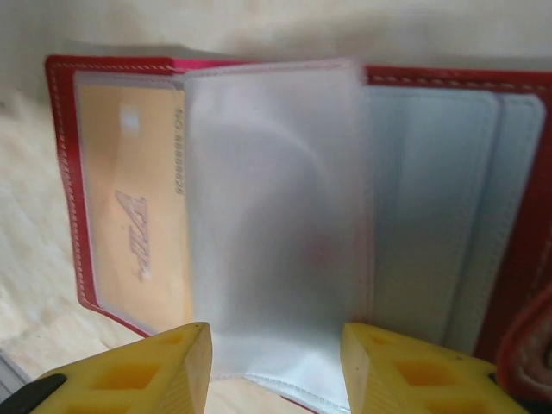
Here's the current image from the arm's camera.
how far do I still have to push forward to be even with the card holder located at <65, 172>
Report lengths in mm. roughly 57 millimetres
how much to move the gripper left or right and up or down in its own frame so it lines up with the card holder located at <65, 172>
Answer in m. 0.083 metres left, 0.029 metres up
